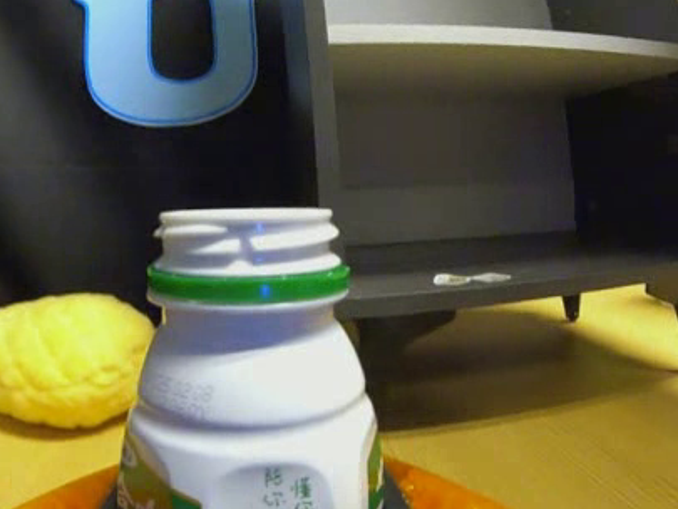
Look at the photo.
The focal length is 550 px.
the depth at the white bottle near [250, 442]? about 9.1 centimetres
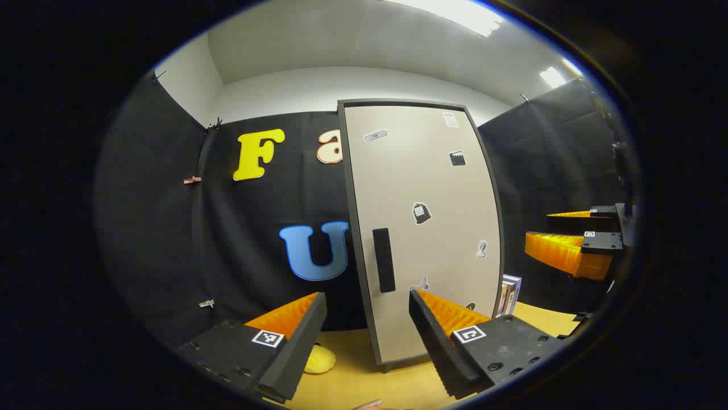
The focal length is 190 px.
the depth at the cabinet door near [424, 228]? about 36.1 centimetres
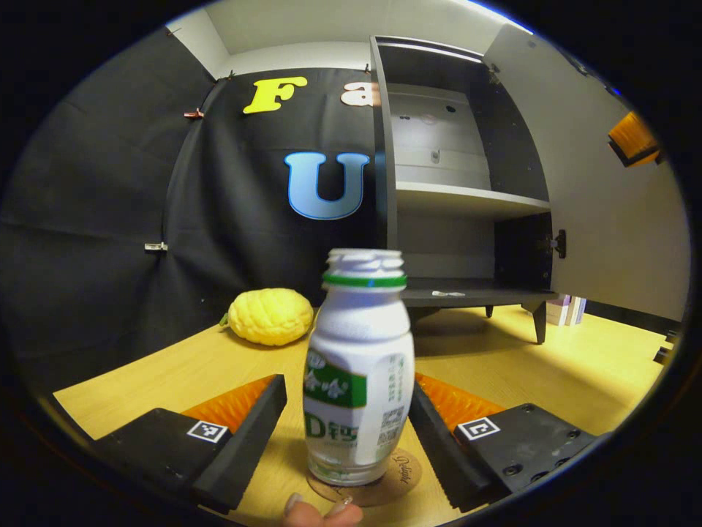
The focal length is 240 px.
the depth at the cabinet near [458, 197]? about 37.2 centimetres
